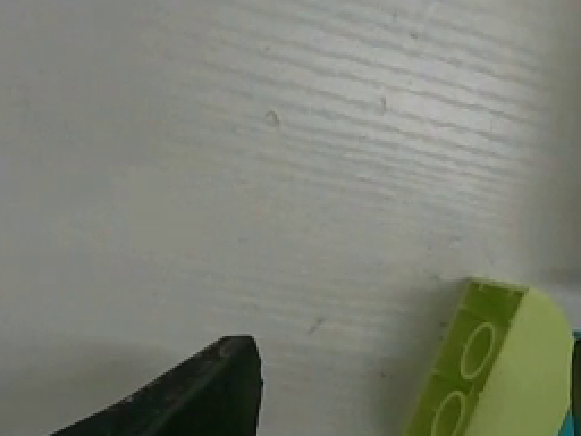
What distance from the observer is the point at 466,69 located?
0.655 feet

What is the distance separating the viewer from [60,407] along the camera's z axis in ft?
0.608

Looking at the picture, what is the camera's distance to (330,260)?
19.5 cm

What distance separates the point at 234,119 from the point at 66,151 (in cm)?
3.3

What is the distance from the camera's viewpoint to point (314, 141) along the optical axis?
0.636ft

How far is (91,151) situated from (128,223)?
1.6 centimetres

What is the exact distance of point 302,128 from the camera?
0.193m

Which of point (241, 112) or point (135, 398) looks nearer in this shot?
point (135, 398)

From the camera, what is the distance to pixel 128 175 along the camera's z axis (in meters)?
0.187

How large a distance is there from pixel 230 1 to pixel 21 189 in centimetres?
5.6

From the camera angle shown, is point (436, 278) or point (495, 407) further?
point (436, 278)

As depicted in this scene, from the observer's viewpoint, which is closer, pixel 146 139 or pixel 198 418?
pixel 198 418

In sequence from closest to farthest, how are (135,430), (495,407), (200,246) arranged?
(135,430), (495,407), (200,246)

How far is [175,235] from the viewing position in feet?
0.620

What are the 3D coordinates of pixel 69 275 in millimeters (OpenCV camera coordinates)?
(-43, 12, 186)

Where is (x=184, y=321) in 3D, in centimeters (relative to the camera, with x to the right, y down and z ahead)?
(-2.1, 2.1, 18.9)

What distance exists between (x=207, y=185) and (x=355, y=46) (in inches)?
1.71

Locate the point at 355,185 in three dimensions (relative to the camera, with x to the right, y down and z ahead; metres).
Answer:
(0.014, -0.007, 0.196)

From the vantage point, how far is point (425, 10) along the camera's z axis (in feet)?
0.649

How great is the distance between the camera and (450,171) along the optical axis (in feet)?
0.654

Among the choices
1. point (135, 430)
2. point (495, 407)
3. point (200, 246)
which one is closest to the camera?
point (135, 430)

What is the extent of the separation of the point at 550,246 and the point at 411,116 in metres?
0.045
